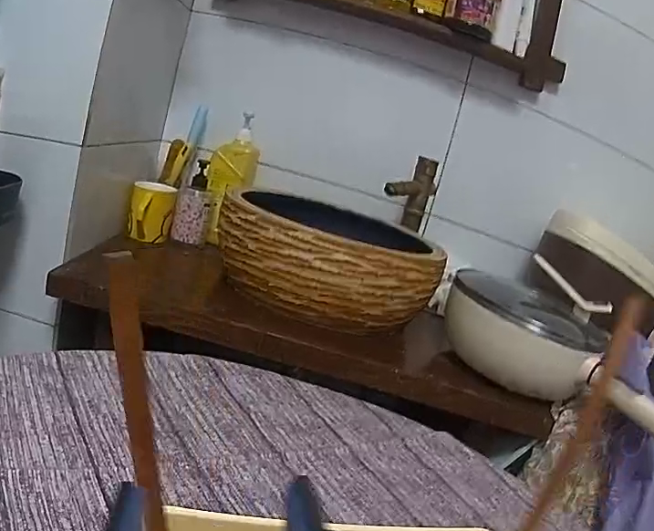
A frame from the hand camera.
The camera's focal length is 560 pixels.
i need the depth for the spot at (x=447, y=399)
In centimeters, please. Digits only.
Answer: 78.0
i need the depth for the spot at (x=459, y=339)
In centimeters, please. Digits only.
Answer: 85.1
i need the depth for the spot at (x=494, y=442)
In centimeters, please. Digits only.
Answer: 83.6
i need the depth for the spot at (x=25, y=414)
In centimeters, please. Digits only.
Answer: 40.4
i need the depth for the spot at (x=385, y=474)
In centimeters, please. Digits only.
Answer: 50.3
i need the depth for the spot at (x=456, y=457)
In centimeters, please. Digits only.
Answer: 57.9
